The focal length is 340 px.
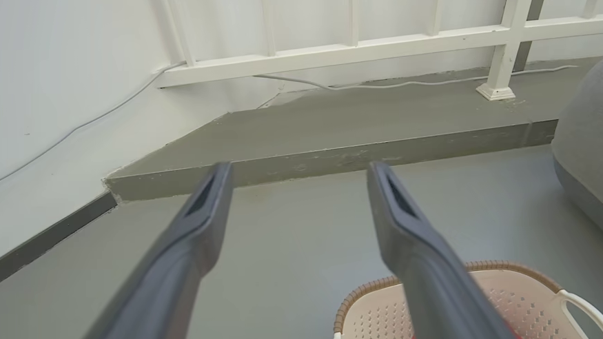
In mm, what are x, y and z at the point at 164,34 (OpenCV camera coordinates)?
(-304, -300, 715)

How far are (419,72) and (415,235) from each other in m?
1.072

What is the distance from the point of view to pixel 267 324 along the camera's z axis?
542 mm

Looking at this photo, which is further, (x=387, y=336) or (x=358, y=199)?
(x=358, y=199)

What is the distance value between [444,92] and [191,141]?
2.279 feet

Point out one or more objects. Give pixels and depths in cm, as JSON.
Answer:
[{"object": "basket", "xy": [508, 303], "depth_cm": 47.2}]

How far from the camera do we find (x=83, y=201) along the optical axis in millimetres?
722

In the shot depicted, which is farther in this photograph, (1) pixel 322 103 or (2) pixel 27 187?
(1) pixel 322 103

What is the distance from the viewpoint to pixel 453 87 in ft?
3.121

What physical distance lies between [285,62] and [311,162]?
23.8cm

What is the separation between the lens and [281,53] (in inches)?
29.88

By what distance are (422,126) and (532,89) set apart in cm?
36.7

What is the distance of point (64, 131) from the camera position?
0.635 meters

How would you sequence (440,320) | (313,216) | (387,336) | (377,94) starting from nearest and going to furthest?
(440,320) < (387,336) < (313,216) < (377,94)

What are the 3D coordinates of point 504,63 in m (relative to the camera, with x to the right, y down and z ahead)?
(0.504, -0.263, 0.831)

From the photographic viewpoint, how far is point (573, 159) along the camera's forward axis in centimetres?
59.1

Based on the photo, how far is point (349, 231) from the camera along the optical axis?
675mm

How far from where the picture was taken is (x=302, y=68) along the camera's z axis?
2.523 ft
